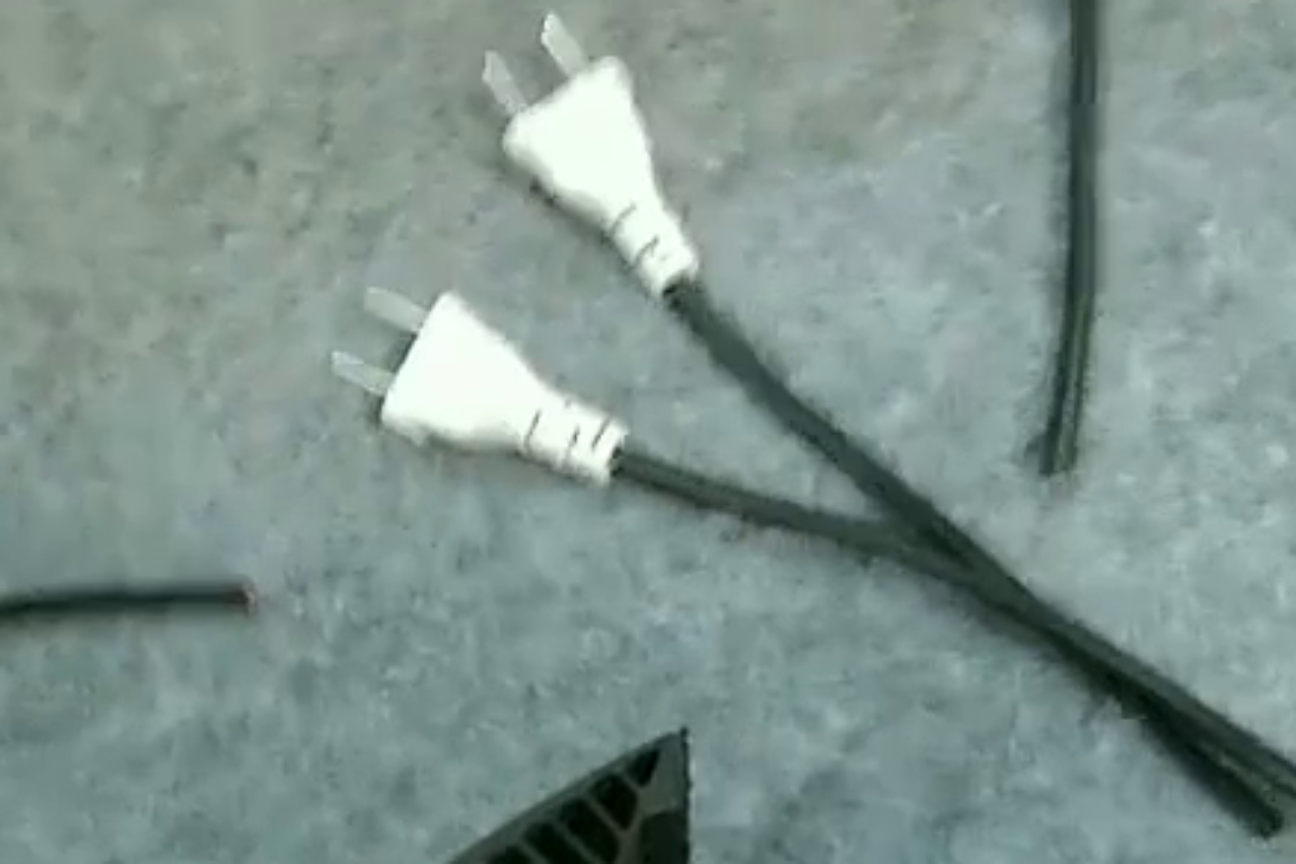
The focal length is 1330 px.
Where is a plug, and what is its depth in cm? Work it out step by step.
Location: (581, 140)
Endpoints: (538, 180), (646, 139)
Size in the image = √((646 − 538)² + (180 − 139)²) = 116 px
Real size ≈ 2.0 cm
Distance = focal length × real size ÷ size in the image = 1330 × 2.0 ÷ 116 = 22.9 cm
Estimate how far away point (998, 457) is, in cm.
21.3
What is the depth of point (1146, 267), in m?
0.21
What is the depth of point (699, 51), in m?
0.24
